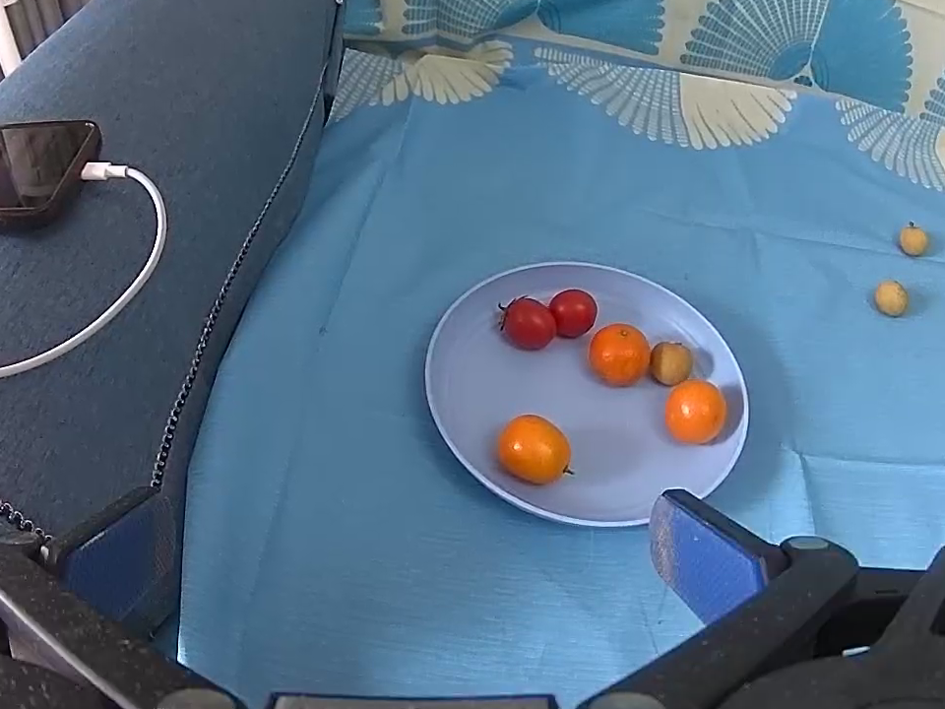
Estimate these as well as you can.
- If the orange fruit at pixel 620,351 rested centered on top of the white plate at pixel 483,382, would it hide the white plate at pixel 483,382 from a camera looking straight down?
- No
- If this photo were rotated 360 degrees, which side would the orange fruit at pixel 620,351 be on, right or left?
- Right
